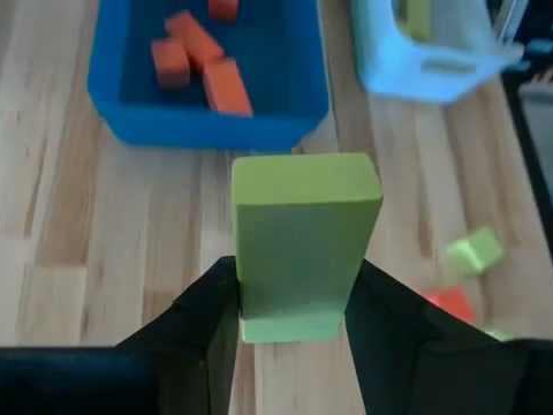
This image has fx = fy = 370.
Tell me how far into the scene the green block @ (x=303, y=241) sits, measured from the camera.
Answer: 8.1 cm
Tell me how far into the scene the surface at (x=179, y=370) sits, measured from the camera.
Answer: 4.9 cm
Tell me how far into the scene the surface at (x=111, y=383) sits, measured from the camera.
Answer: 3.4 cm
